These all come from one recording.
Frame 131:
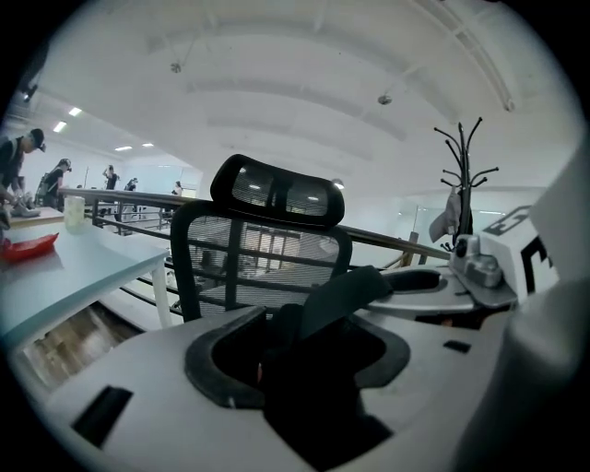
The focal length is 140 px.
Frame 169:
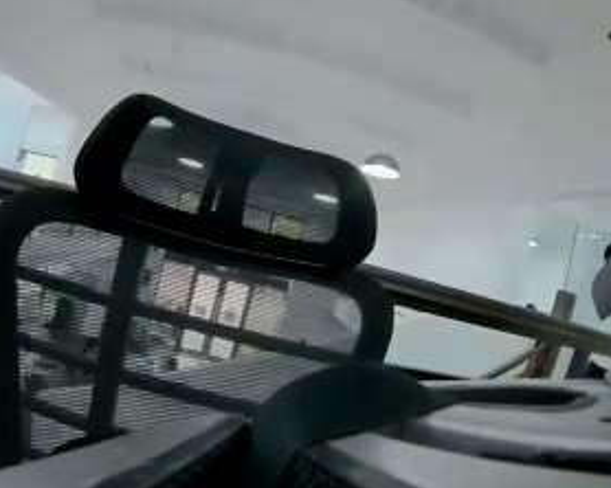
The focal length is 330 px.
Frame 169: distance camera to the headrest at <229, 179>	39 cm
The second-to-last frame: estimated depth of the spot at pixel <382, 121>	221 cm
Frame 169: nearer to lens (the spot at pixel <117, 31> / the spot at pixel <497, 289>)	the spot at pixel <117, 31>
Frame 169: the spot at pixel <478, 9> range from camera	259 cm
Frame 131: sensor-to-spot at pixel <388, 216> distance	402 cm
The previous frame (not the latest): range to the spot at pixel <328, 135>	312 cm
